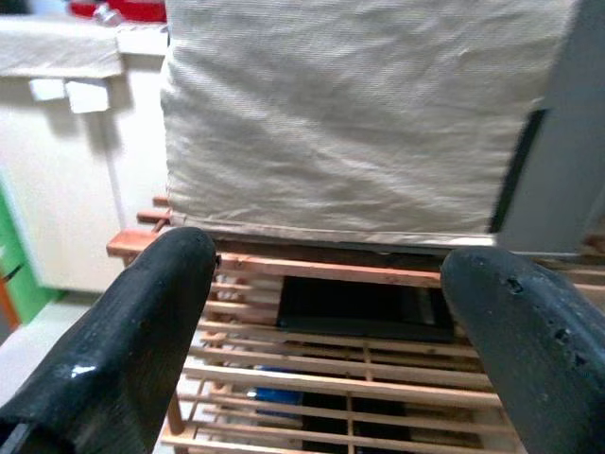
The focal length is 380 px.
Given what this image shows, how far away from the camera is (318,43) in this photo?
356mm

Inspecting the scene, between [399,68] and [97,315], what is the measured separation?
35.3 centimetres

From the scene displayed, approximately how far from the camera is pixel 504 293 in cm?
7.6

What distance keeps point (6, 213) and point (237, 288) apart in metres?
0.78

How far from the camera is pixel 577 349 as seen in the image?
6.1cm

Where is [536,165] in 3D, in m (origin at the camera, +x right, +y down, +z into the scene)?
(0.236, -0.057, 0.385)

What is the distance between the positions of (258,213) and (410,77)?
0.22 meters

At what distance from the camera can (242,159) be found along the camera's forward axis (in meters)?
0.43

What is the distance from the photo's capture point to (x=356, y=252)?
46.3 centimetres

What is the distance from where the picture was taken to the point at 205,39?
1.240ft

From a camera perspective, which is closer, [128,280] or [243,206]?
[128,280]

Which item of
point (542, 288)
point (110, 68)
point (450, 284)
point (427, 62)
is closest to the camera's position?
point (542, 288)

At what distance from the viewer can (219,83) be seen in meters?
0.39

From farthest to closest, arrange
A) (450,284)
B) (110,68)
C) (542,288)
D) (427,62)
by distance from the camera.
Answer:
(110,68) → (427,62) → (450,284) → (542,288)

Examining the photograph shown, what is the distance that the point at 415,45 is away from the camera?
13.45 inches

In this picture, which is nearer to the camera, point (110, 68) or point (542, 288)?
point (542, 288)

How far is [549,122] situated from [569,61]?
0.05 meters

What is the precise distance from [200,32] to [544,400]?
40.5 centimetres

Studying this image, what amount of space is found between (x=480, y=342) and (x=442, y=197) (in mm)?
344

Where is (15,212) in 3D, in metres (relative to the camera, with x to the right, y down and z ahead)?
(-0.762, -0.027, 1.012)

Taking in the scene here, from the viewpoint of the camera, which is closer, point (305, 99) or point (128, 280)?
point (128, 280)

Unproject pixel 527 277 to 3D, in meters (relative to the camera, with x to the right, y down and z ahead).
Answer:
(0.042, 0.010, 0.072)

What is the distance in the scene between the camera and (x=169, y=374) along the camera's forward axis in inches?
2.76
